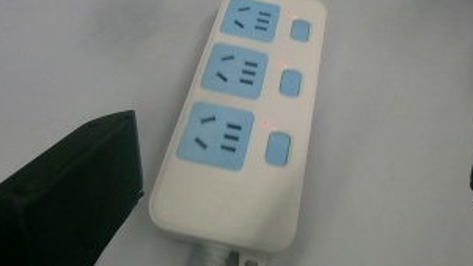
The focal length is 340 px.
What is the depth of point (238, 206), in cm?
16.4
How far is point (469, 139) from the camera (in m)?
0.230
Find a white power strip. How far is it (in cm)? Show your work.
Position in the image: (234, 194)
Edges: (175, 129), (307, 148)
Apparent size = √((307 - 175)² + (148 - 129)²) = 133 px
Real size ≈ 7.1 cm
Depth = focal length × real size / apparent size = 340 × 7.1 / 133 = 18.2 cm
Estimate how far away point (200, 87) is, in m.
0.195
